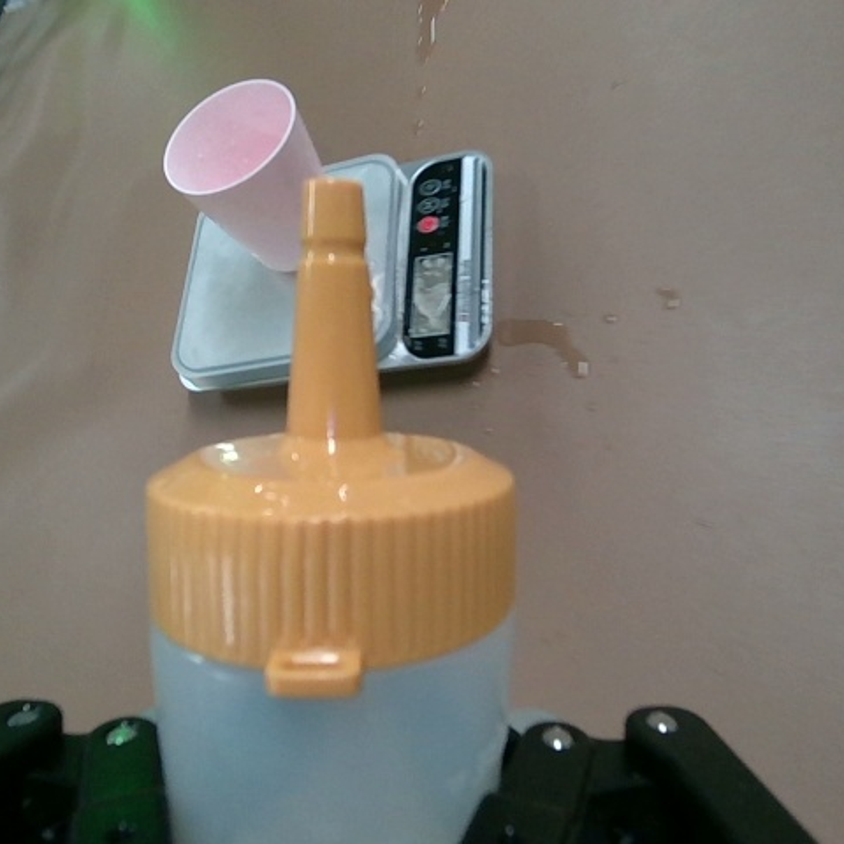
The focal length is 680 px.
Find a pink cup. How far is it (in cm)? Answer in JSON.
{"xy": [240, 157], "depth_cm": 39.2}
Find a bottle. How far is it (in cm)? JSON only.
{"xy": [334, 554], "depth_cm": 6.8}
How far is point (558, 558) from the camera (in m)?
0.331
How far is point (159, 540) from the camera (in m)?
0.076
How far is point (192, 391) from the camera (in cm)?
45.4
